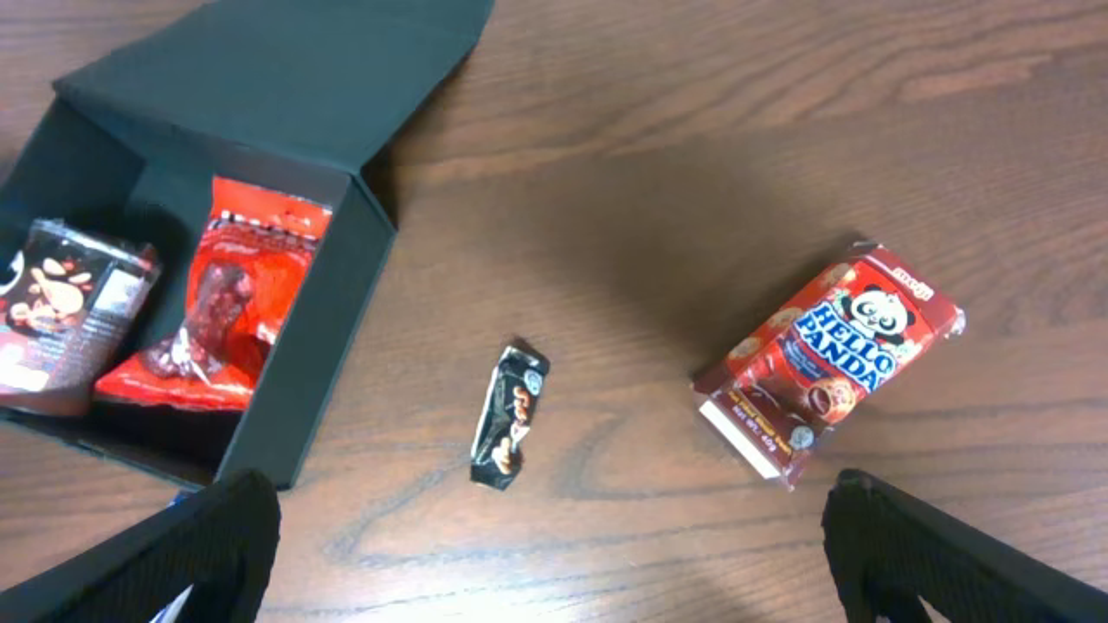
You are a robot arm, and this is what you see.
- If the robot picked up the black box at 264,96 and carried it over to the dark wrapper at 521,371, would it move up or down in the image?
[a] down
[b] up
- [a]
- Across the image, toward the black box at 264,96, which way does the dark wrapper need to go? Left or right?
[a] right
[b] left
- [b]
